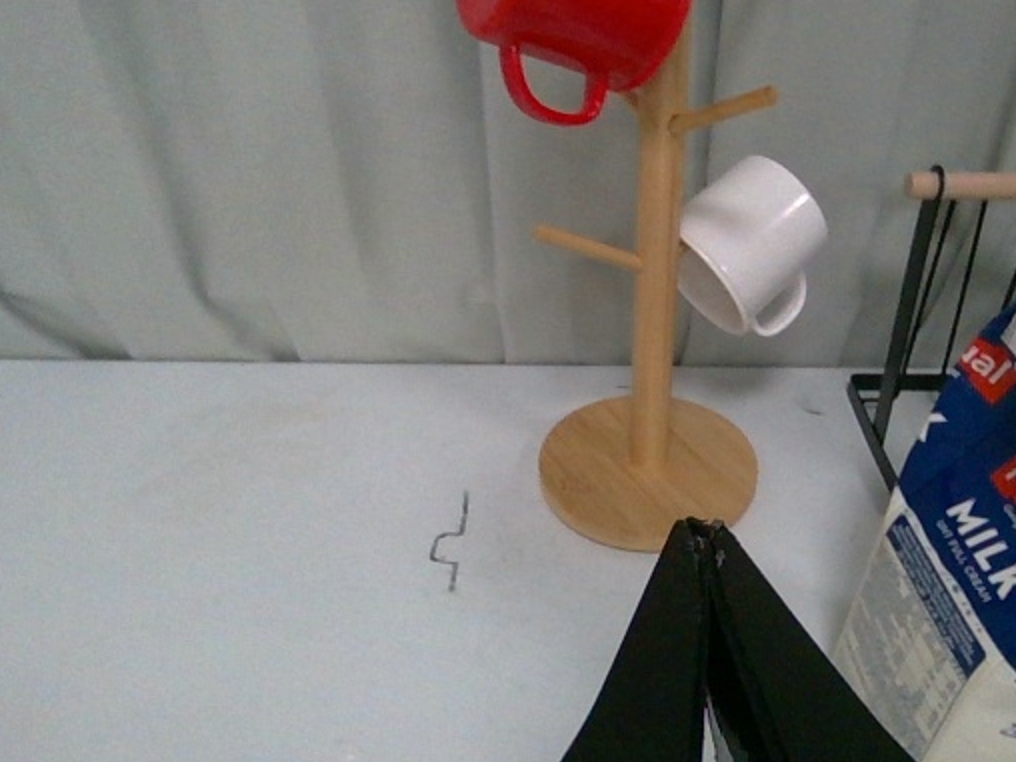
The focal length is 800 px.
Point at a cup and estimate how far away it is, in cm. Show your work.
Position in the image: (753, 227)
Opposite edges: (720, 329), (774, 162)
Size in the image = √((774 − 720)² + (329 − 162)²) = 176 px
Physical size ≈ 9.1 cm
Depth = focal length × physical size / size in the image = 800 × 9.1 / 176 = 41.4 cm
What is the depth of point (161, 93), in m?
0.425
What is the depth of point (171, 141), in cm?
44.1
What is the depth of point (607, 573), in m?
0.405
